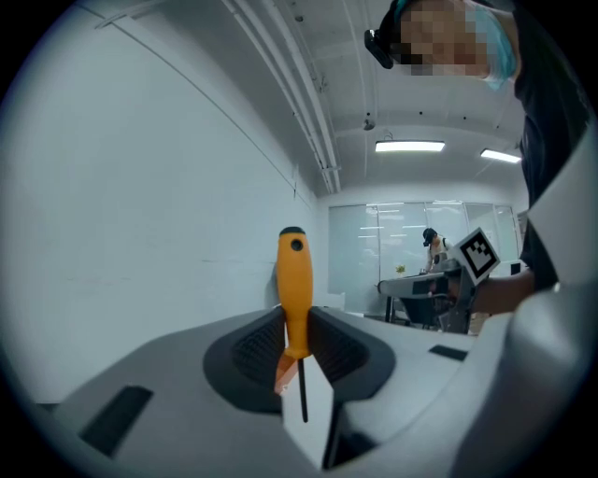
Can you tell if the surface at (296, 205) is closer to the camera than the surface at (420, 200)? Return a boolean.
Answer: true
Can the camera see the screwdriver right now? Return a boolean.
Answer: true
